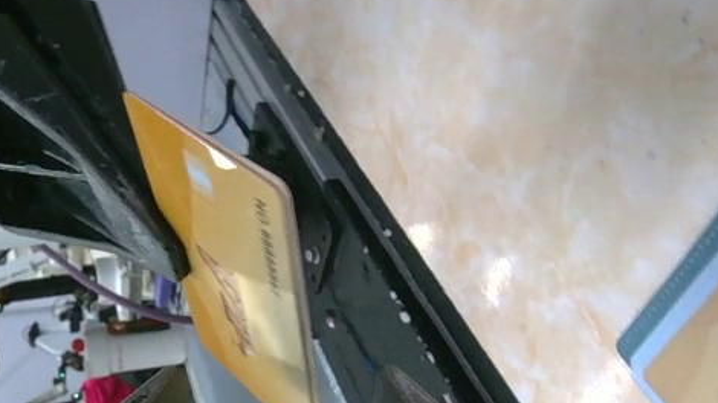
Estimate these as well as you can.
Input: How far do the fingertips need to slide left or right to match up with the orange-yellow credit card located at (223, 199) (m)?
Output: 0.011 m left
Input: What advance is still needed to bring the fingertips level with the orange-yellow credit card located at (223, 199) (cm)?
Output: 1.7 cm
